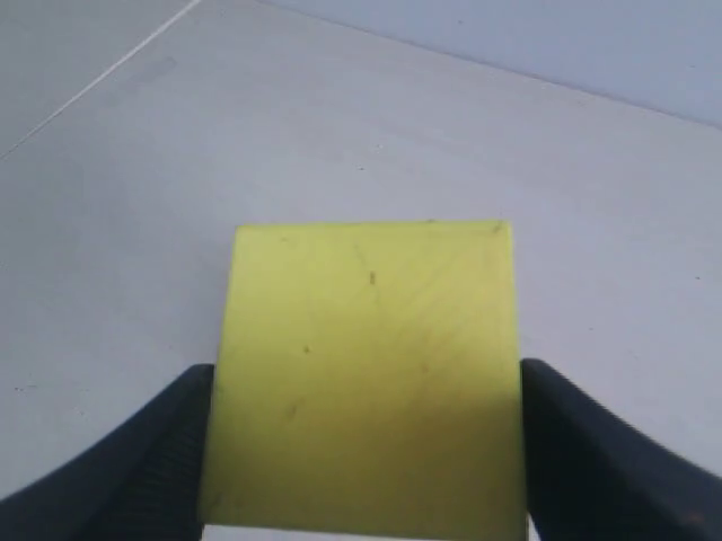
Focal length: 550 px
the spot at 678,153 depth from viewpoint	391 millimetres.
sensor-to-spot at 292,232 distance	118 millimetres.
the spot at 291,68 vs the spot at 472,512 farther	The spot at 291,68.
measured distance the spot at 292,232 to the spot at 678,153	367 millimetres.
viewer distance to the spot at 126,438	86 millimetres.
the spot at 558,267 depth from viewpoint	359 millimetres.
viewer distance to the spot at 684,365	307 millimetres.
